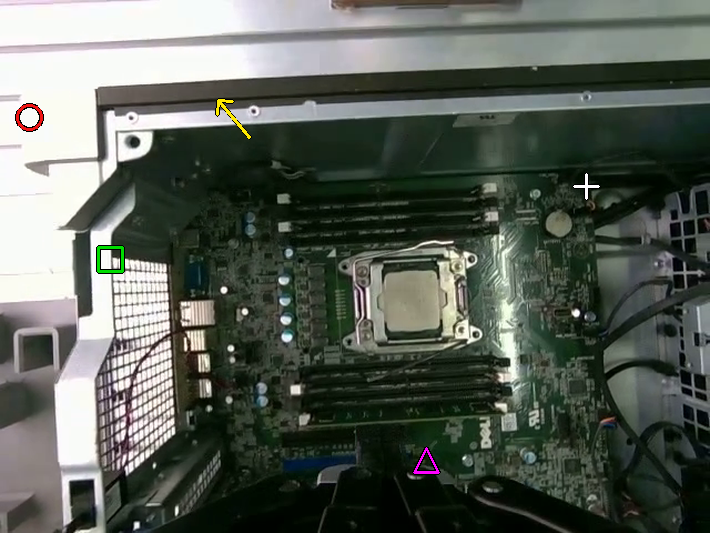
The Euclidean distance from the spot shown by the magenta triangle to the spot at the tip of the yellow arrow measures 28 cm.
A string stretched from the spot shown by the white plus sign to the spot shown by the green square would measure 32 cm.
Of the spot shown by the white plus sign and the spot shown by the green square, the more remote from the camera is the spot shown by the white plus sign.
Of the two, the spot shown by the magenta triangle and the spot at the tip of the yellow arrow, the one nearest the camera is the spot at the tip of the yellow arrow.
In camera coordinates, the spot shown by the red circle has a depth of 18 cm.
